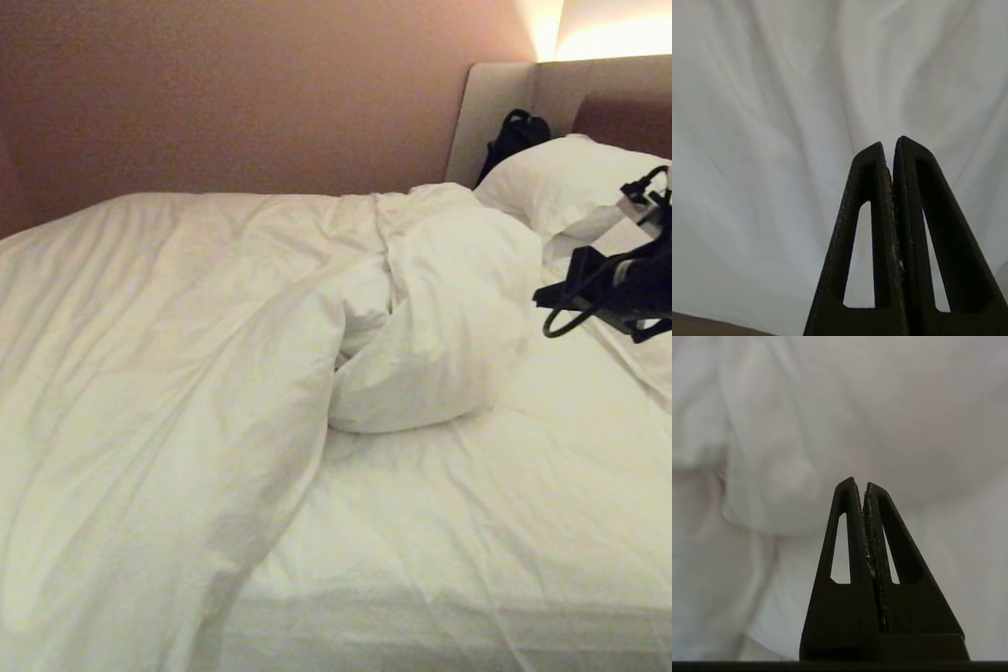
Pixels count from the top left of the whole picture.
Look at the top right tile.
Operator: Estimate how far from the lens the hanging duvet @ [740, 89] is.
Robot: 34.9 centimeters
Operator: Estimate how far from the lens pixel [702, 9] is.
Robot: 38.2 centimeters
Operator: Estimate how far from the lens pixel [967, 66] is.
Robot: 33.5 centimeters
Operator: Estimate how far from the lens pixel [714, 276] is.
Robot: 34.0 centimeters
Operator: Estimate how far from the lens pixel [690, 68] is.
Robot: 35.1 centimeters
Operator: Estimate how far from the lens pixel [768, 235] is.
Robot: 33.2 centimeters
